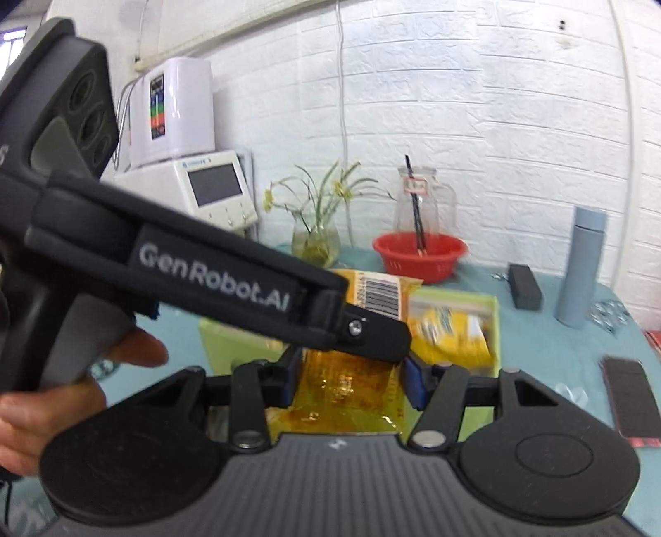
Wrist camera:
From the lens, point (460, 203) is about 629mm away.
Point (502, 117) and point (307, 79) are 482mm apart.
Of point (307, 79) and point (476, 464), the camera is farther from point (307, 79).
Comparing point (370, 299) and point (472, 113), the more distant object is point (472, 113).
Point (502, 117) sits 516mm from the camera.
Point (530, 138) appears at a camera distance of 506mm.
